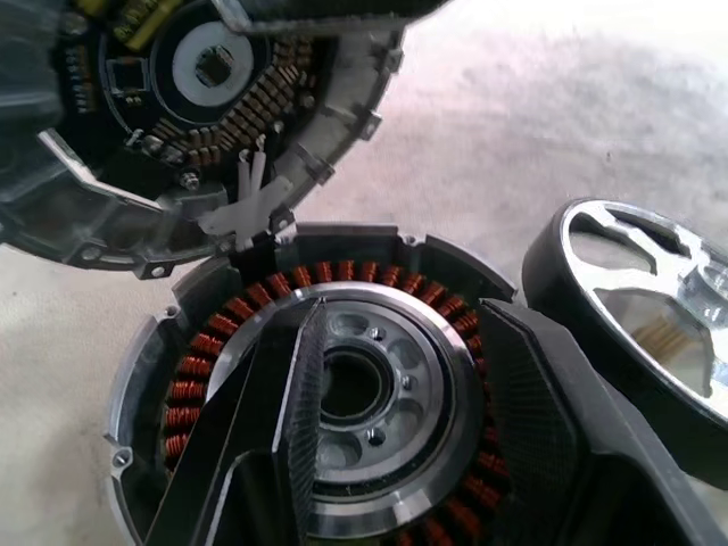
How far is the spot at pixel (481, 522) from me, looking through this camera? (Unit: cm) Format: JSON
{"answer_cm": 8.6}

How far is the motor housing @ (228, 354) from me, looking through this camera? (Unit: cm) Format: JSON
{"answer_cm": 10.0}

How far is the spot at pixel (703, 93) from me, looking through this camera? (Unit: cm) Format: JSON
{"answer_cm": 25.2}

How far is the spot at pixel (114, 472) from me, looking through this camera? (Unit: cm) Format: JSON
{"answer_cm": 7.9}

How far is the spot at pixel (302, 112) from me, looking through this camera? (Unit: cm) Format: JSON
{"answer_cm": 10.1}

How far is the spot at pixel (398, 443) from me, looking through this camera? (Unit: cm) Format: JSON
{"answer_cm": 9.7}

